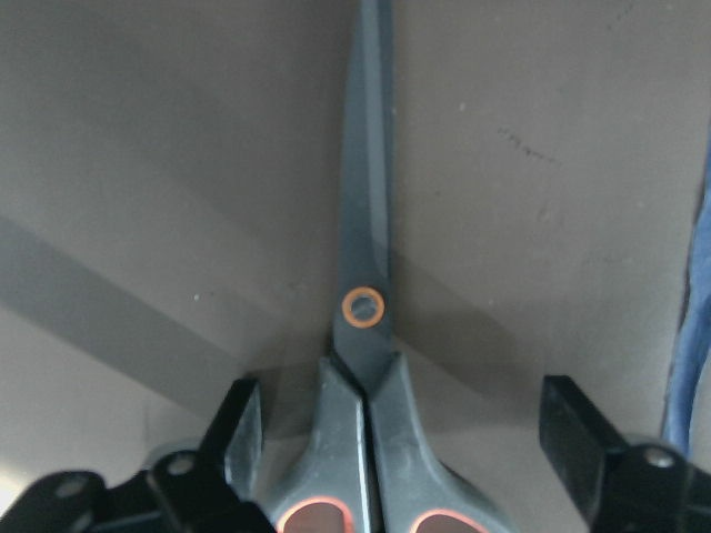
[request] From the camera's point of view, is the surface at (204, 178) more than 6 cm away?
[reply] yes
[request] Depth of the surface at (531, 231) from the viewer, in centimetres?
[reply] Depth: 13.6 cm.
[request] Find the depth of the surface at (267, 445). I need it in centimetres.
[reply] About 14.9 cm.
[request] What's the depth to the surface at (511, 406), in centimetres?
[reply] Depth: 14.9 cm.
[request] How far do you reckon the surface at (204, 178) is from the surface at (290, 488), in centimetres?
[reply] They're about 8.5 cm apart.
